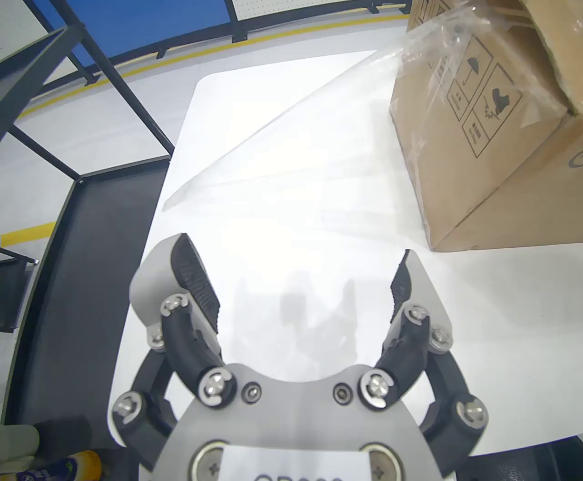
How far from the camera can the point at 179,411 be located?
19.7cm

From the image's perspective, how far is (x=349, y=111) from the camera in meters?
0.333

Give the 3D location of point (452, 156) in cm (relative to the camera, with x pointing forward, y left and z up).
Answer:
(17.4, -12.9, 6.9)

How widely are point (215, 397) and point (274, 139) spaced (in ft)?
1.108

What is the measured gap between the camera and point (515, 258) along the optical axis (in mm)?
208

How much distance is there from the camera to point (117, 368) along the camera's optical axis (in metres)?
0.212

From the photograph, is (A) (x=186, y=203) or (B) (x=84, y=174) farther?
(B) (x=84, y=174)

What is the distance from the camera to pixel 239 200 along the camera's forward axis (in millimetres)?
290

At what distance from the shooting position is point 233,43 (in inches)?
70.37

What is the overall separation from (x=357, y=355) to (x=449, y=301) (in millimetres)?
101

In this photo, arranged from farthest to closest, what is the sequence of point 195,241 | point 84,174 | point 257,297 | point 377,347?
1. point 84,174
2. point 195,241
3. point 257,297
4. point 377,347

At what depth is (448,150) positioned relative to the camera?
179mm

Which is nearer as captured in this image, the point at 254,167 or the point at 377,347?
the point at 377,347

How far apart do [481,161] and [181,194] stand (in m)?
0.335

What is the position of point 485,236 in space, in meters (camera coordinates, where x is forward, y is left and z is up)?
(0.191, -0.172, 0.004)

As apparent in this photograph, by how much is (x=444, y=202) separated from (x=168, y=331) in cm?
22.5

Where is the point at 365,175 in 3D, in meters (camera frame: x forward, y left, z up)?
(0.279, -0.089, 0.084)

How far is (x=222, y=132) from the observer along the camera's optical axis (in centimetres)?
35.4

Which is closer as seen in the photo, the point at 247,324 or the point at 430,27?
the point at 430,27

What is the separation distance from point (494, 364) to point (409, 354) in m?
0.183

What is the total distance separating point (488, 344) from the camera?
0.593ft

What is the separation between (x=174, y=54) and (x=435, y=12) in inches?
102.54

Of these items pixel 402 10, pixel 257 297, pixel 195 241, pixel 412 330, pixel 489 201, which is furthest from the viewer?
pixel 402 10
